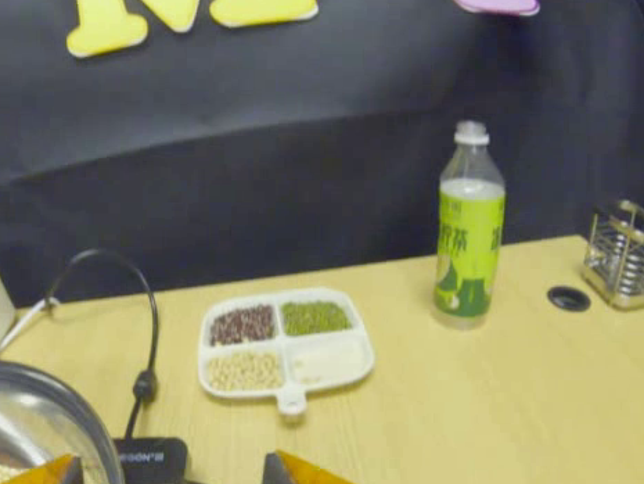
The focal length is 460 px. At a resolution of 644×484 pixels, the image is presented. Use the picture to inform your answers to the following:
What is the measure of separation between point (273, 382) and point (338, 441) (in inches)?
3.40

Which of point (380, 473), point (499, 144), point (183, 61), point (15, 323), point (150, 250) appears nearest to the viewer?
point (380, 473)

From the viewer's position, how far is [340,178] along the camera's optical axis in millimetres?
653

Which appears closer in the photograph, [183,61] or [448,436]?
[448,436]

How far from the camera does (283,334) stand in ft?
1.393

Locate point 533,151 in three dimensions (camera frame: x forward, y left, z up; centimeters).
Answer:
(70.2, -38.3, 18.0)

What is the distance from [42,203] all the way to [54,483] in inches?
22.84

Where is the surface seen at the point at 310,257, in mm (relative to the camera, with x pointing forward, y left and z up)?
(686, 16, -26)

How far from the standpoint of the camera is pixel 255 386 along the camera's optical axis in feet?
1.185

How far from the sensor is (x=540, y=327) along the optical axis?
43.3 cm

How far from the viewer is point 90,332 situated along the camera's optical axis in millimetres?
451

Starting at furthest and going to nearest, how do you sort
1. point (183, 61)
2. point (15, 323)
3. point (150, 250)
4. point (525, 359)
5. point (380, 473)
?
point (150, 250) > point (183, 61) > point (15, 323) > point (525, 359) > point (380, 473)

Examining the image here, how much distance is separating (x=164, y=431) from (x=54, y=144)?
0.468 m

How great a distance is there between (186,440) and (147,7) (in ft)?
1.975

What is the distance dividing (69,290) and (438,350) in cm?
52.5

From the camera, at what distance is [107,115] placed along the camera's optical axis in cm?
54.2

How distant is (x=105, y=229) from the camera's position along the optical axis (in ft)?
1.939

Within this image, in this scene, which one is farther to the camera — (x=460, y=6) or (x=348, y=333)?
(x=460, y=6)

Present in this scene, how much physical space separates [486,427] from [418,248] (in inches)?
17.12

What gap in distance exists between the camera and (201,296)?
52.2 cm

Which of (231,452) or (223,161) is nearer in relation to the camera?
(231,452)

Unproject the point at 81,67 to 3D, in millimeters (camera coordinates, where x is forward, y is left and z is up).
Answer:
(509, 304, 287)

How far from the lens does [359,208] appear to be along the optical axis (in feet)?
2.219
